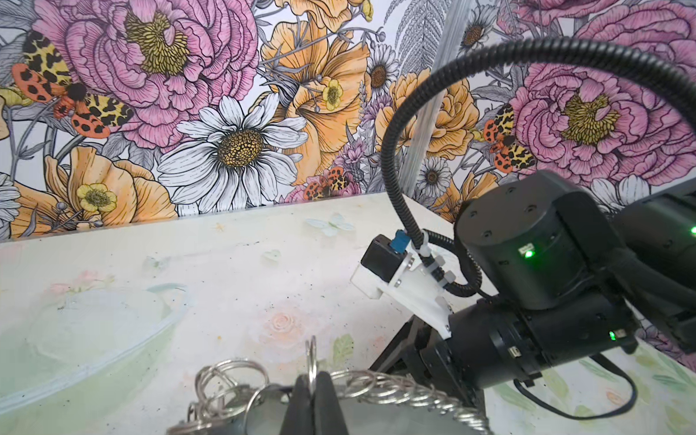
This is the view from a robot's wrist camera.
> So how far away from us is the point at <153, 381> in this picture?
Around 0.307 meters.
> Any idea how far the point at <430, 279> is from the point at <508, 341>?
My estimate is 0.067 meters.
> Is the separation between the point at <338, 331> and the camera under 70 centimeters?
Yep
